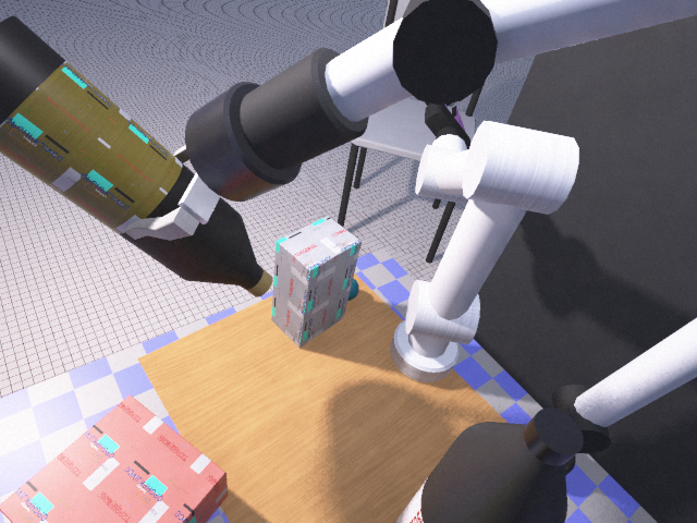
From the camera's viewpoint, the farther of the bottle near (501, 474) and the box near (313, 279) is the box.
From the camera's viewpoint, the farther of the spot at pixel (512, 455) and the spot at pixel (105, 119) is the spot at pixel (105, 119).
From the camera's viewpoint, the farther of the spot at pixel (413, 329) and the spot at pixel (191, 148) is the spot at pixel (413, 329).
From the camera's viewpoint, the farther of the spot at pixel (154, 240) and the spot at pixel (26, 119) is the spot at pixel (154, 240).
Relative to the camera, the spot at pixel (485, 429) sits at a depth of 331 mm.
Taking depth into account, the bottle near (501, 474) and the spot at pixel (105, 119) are 391 mm apart.
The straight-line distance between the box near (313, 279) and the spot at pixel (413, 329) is 146 mm.
